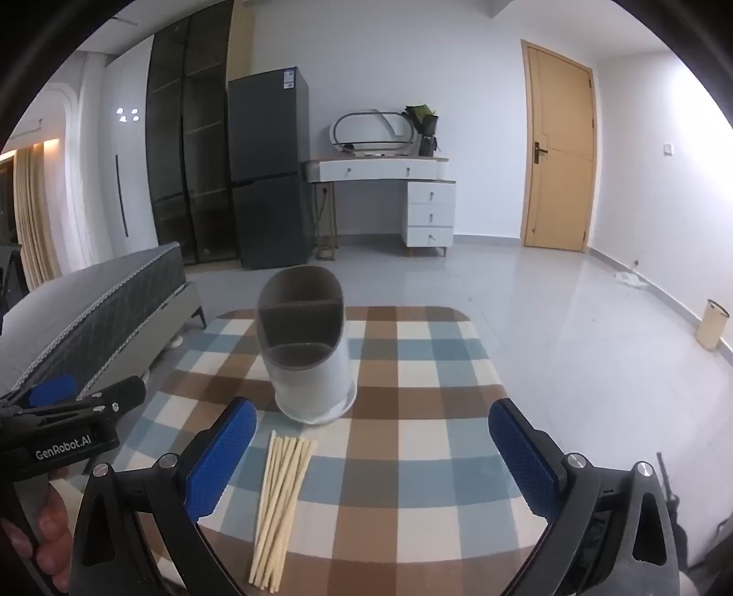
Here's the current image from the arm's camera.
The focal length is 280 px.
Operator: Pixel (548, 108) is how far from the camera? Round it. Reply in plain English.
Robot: Looking through the camera, pixel (548, 108) is about 168 cm away.
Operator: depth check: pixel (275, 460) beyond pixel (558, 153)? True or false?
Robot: False.
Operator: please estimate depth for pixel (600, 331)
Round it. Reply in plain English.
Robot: Along the camera's viewing axis, pixel (600, 331) is 112 cm out.
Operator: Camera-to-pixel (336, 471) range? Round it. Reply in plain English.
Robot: Looking through the camera, pixel (336, 471) is about 29 cm away.
